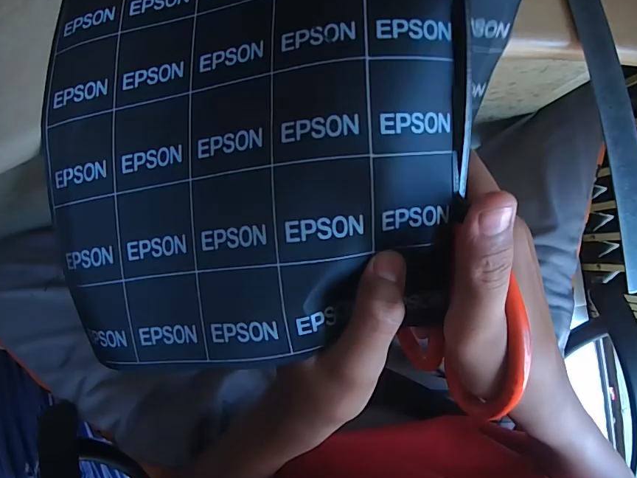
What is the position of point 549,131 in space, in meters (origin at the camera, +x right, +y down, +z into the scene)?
(0.217, -0.113, 0.394)

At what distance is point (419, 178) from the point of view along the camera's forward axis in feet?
0.609

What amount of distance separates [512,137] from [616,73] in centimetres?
21.5

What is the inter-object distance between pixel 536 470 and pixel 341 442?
15.0 centimetres

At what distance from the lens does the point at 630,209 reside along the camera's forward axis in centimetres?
19.6

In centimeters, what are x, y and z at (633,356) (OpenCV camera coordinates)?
(31.0, 10.9, 35.9)

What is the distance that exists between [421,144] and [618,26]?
6.23 inches

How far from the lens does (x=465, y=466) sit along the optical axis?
0.920 ft

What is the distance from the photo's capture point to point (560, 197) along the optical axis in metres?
0.386

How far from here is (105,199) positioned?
0.199 metres

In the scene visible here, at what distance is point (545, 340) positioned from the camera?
0.618 ft

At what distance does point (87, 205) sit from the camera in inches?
7.87

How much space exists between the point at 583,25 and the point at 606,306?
12.18 inches

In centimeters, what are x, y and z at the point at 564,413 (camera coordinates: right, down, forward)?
(12.7, 9.0, 19.8)

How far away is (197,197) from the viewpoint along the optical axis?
0.194m

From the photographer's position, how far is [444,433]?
1.007 feet
